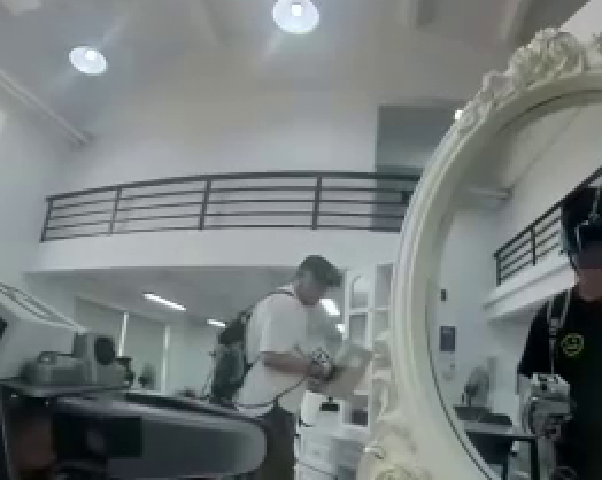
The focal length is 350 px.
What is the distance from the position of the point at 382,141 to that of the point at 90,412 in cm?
491.1

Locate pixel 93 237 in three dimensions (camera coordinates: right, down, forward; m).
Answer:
(-2.877, -0.161, 4.755)

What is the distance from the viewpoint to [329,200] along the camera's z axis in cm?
437.4

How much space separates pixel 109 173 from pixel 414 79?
14.530ft

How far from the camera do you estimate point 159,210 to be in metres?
4.714

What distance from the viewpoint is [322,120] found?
15.976ft

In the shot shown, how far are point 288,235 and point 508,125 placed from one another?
12.389 feet

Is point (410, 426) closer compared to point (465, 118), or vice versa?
point (410, 426)

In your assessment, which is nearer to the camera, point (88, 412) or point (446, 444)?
point (88, 412)

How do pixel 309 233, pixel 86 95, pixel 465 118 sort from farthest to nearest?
pixel 86 95
pixel 309 233
pixel 465 118

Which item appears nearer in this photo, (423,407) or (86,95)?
(423,407)

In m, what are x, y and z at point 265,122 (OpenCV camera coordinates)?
(-0.497, -1.605, 4.985)

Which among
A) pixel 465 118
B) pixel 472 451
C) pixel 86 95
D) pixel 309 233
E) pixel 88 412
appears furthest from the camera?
pixel 86 95

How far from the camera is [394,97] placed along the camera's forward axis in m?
4.792

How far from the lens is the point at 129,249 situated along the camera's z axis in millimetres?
4555

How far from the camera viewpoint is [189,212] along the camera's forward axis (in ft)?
15.138

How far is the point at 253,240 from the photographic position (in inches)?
169.23

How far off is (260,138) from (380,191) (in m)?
1.762

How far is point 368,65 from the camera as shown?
15.715 feet

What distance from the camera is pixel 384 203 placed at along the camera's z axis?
13.972ft

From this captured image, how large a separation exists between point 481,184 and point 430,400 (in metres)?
0.369

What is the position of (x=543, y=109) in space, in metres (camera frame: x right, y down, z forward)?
(0.356, -0.226, 0.475)

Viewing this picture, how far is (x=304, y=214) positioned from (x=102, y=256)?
274.5 cm
